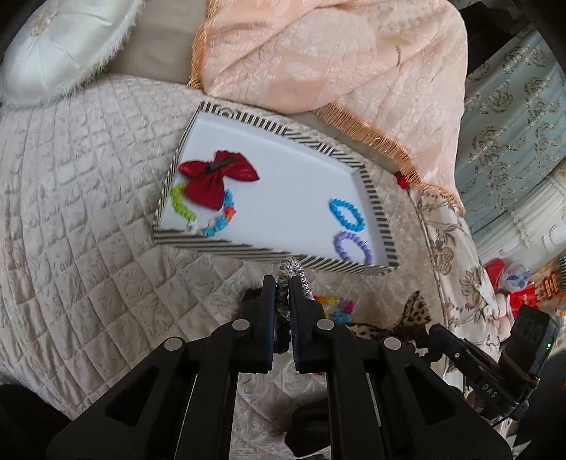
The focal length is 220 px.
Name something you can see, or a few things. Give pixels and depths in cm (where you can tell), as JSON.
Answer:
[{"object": "blue bracelet", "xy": [346, 214]}, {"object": "silver-grey cord bracelet", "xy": [290, 270]}, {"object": "red bow", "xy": [212, 179], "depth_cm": 23.4}, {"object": "striped tray", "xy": [269, 253], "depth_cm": 21.5}, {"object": "multicolour bead bracelet", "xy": [219, 221]}, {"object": "purple bracelet", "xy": [353, 248]}]

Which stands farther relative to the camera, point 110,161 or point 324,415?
point 110,161

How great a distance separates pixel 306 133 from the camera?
452mm

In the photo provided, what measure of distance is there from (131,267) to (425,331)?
30.0cm

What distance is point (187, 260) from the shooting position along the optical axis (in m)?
0.199

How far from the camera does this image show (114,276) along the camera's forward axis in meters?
0.153

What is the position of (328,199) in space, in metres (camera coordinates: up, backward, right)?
(0.053, -0.348, 0.079)

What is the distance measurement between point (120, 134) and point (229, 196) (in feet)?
0.634

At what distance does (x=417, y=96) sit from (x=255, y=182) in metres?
0.472

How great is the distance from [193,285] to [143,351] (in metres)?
0.081

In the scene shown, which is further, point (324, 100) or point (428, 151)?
point (428, 151)

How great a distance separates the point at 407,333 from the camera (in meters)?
0.191

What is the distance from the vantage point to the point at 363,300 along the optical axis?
281 millimetres

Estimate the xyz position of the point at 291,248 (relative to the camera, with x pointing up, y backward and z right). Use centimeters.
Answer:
(-2.0, -26.6, 1.4)

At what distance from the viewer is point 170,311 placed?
16.6cm

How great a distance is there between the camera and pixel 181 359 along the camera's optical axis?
61mm

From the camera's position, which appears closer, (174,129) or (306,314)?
(306,314)

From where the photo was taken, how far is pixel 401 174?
0.619m
